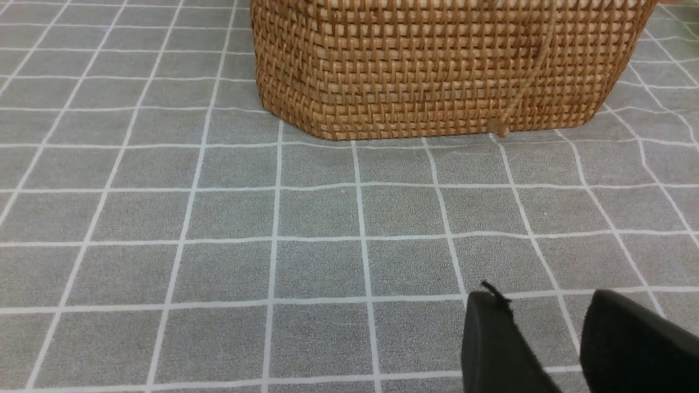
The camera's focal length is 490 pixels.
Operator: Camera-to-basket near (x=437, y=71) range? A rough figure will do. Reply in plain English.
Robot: Estimated at 30 centimeters.
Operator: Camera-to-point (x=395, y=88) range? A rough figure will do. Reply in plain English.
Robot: Estimated at 31 centimeters.
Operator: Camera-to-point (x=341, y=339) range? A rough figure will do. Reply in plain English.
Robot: Estimated at 23 centimeters.
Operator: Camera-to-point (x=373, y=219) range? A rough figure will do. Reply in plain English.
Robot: Estimated at 28 centimeters.
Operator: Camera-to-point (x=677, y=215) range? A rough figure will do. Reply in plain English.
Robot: Estimated at 29 centimeters.
